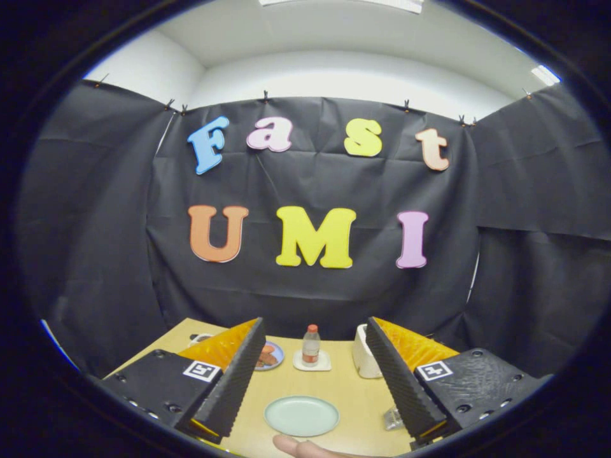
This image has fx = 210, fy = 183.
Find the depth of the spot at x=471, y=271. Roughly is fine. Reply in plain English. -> 81 cm.
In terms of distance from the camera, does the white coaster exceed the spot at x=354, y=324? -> no
